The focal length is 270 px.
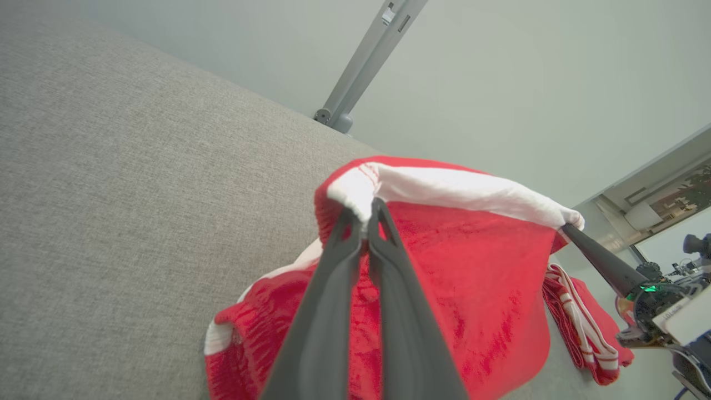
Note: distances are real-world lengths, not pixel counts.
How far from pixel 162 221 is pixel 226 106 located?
0.469ft

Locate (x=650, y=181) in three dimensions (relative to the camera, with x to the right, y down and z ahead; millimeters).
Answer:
(3444, -142, 3028)

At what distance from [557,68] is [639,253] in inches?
133.22

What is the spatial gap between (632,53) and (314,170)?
2.623ft

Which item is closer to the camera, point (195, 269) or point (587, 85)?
point (195, 269)

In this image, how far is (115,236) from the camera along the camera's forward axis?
148mm

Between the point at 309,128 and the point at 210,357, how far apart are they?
0.242 metres

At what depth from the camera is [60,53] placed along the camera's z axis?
19.7 centimetres

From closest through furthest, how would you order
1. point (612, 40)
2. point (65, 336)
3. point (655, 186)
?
point (65, 336) < point (612, 40) < point (655, 186)

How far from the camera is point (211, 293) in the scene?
6.27 inches

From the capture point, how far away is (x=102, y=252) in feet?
0.463

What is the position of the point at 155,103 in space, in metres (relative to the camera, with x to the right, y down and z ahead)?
(-0.168, -0.075, 0.220)

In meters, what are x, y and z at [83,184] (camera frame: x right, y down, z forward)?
(-0.163, -0.005, 0.155)

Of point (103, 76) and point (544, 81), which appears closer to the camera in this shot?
point (103, 76)

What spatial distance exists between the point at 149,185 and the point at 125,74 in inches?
4.77

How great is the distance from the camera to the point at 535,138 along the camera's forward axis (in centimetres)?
76.4

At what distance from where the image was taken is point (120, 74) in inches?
8.62

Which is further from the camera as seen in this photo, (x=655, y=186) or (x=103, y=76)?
(x=655, y=186)

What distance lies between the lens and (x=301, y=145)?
0.290 m

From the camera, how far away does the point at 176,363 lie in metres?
0.132

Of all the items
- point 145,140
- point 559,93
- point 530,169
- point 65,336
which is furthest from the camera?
point 530,169

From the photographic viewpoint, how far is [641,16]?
522 millimetres

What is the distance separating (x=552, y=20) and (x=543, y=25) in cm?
1.9
